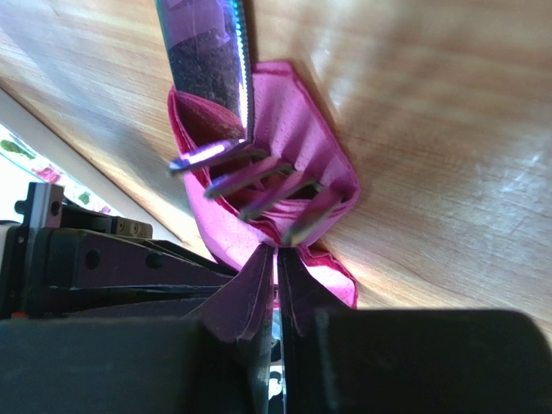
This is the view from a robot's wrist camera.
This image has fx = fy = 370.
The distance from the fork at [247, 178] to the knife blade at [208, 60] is 3 centimetres.
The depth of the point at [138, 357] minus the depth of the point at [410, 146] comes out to -3 centimetres.
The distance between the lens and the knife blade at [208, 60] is 8 centimetres.
